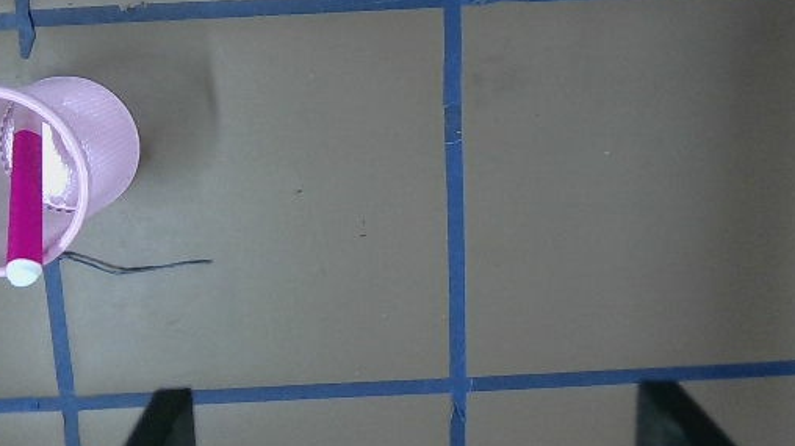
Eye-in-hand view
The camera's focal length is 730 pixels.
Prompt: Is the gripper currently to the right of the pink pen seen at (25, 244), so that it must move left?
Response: Yes

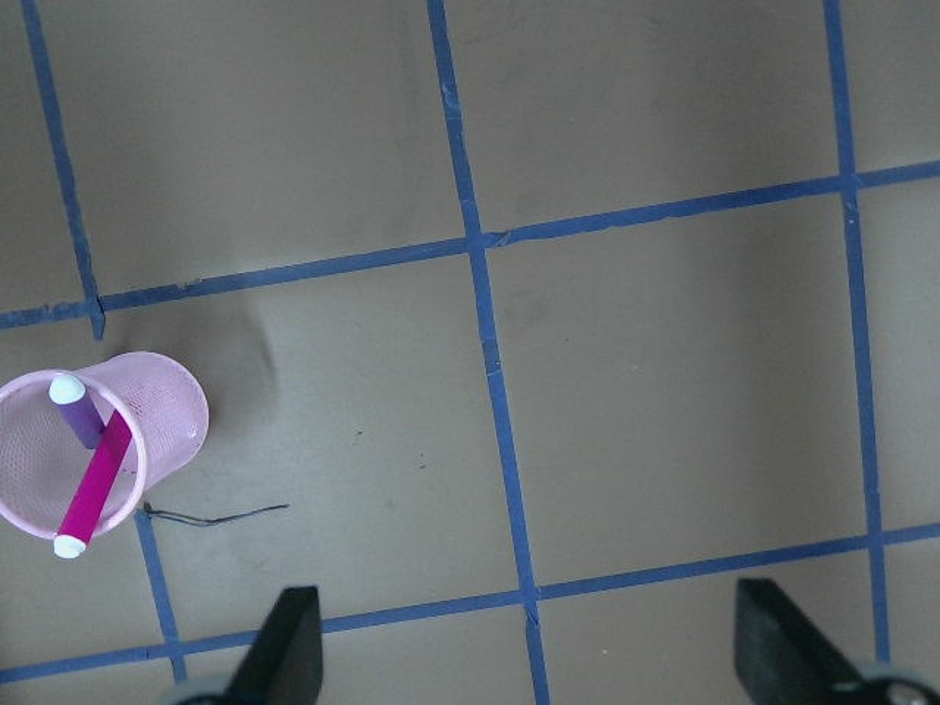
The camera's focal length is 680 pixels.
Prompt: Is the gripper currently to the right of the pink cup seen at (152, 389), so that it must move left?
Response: Yes

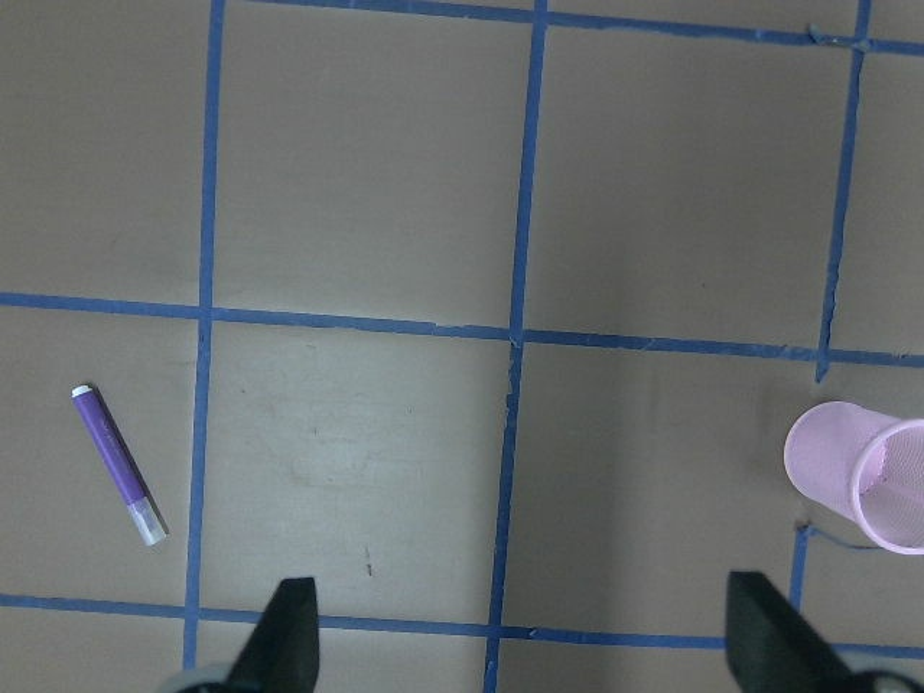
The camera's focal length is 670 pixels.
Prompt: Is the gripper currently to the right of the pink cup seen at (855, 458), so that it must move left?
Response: No

